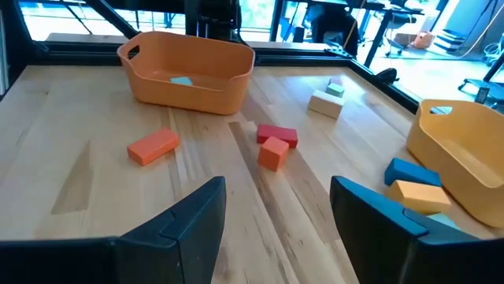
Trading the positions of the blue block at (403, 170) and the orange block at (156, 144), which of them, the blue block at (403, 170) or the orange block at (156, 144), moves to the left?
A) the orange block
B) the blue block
B
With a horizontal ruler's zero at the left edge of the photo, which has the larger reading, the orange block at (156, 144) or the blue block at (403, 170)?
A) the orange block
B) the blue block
B
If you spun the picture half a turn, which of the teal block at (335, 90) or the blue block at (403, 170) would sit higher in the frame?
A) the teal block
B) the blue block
B
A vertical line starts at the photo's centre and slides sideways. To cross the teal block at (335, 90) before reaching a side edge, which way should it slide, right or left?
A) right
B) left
A
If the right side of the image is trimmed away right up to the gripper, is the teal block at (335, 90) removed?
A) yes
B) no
A
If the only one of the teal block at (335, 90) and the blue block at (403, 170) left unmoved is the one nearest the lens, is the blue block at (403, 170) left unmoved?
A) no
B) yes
B
